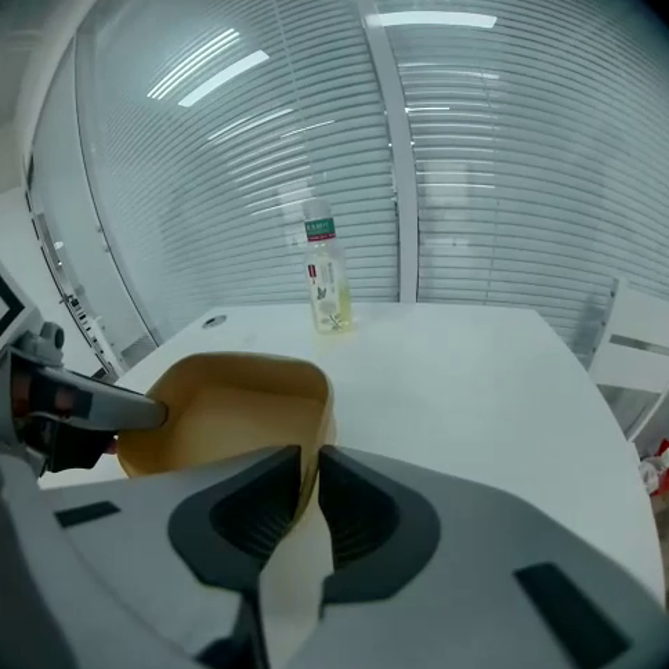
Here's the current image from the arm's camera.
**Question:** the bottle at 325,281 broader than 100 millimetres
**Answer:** No

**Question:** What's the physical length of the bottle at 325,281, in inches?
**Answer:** 7.3 inches

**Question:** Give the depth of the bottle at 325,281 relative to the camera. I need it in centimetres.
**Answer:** 28.1 centimetres

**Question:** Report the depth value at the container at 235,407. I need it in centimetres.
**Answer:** 17.8 centimetres

